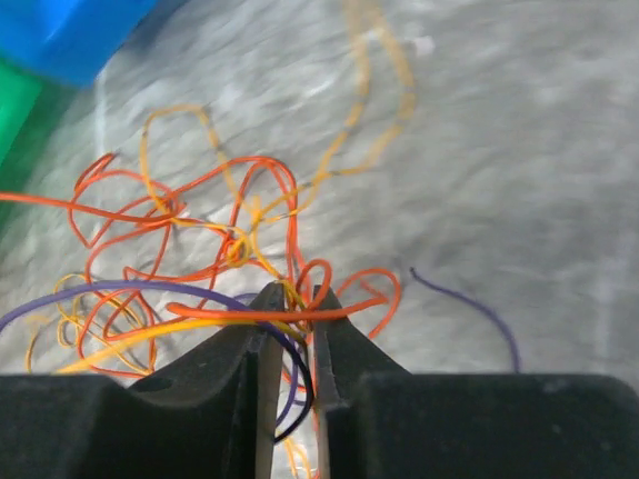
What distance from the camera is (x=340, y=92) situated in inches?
8.08

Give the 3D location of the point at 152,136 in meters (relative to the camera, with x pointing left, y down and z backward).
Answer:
(0.080, -0.050, -0.229)

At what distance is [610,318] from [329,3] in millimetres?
170

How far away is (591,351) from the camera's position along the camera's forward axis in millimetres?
186

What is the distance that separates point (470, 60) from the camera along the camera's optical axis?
7.53 inches

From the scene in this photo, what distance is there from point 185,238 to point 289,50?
98mm

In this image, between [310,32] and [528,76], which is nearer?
[528,76]

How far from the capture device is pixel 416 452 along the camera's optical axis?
0.030 m

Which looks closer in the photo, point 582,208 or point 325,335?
point 325,335

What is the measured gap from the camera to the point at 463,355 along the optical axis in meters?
0.198

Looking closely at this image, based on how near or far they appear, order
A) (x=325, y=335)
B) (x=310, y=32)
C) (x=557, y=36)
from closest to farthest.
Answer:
(x=325, y=335) < (x=557, y=36) < (x=310, y=32)

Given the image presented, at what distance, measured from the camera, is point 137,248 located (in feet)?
0.769

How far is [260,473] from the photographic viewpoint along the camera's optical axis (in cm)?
9.0

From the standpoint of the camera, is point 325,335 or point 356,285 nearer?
point 325,335

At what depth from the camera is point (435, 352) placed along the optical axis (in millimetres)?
201

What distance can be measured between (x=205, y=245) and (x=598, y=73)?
0.177 metres

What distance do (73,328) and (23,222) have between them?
2.46 inches

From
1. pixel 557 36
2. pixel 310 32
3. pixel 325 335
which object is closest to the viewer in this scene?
pixel 325 335

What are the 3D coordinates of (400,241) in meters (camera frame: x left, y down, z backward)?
(-0.034, 0.001, -0.202)

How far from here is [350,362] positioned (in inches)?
3.34

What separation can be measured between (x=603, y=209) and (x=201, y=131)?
6.76 inches

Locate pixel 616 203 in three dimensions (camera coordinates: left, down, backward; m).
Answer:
(-0.112, -0.013, -0.181)

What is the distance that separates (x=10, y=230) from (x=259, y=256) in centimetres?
14.3
